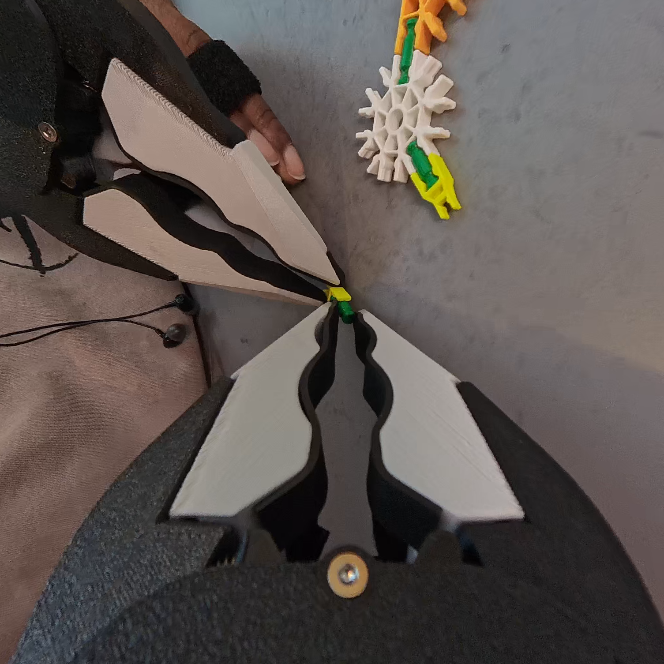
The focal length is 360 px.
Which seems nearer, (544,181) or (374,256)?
(544,181)

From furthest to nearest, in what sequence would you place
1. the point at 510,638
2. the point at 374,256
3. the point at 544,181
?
the point at 374,256
the point at 544,181
the point at 510,638

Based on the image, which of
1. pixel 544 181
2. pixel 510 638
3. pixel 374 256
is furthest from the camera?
pixel 374 256

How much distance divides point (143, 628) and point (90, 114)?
0.161m

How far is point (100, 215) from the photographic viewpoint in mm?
148

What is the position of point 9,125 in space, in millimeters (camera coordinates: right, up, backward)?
(-108, 69, -129)

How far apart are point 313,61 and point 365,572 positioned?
0.185m

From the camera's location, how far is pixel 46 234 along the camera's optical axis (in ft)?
0.875

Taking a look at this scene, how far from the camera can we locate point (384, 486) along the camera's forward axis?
0.225ft

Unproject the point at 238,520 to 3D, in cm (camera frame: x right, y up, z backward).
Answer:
(-1.6, -3.4, -6.2)

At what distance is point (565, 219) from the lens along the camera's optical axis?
9.4cm

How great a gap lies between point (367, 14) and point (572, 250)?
114 mm

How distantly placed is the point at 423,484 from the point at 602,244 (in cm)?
7.6

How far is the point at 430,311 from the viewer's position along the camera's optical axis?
13.0cm

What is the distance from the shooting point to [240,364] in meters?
0.253

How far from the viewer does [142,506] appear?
0.065 metres

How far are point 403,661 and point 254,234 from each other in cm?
13.3

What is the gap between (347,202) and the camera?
15.4 centimetres

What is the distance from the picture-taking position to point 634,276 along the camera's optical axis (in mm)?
84

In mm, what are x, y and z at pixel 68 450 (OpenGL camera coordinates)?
(-157, -72, -220)

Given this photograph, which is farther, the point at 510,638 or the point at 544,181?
the point at 544,181

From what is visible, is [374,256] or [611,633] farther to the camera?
[374,256]

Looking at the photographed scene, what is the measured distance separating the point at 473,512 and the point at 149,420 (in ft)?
0.772
